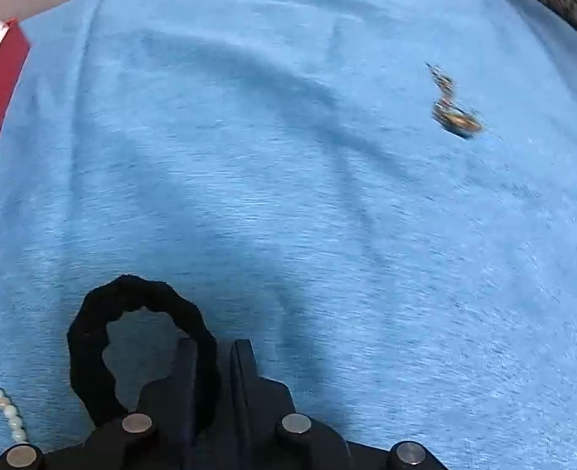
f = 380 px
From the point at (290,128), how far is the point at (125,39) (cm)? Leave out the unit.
16.4
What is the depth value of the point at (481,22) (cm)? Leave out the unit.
24.9
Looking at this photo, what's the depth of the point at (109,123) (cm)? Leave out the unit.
18.7
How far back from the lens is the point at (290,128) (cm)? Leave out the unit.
17.7
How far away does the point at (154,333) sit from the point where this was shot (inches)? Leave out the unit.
5.1
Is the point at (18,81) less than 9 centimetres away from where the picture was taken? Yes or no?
no
